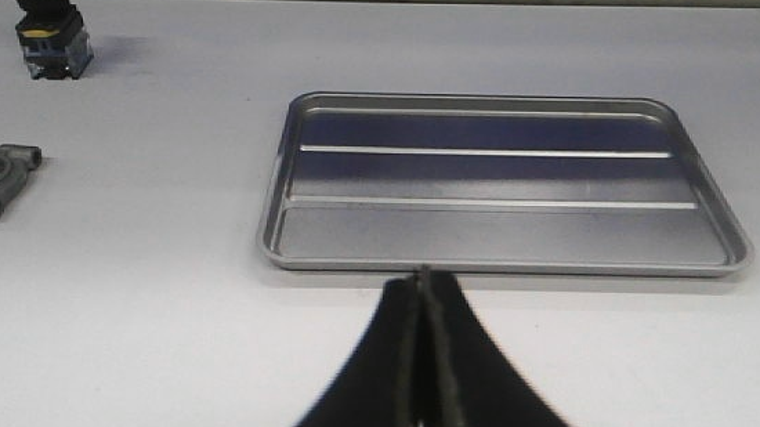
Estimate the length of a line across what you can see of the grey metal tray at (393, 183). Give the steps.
Physical size ≈ 23.8 cm
Edges: (272, 180), (715, 188)
Size in the image = √((715 - 272)² + (188 - 180)²) = 443 px
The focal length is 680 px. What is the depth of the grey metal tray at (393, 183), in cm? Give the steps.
Distance = focal length · physical size / size in the image = 680 · 23.8 / 443 = 36.5 cm
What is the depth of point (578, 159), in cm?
39.4
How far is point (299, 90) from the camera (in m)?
0.451
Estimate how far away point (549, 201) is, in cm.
36.3
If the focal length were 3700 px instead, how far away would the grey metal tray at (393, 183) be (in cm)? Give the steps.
Distance = focal length · physical size / size in the image = 3700 · 23.8 / 443 = 198.8 cm
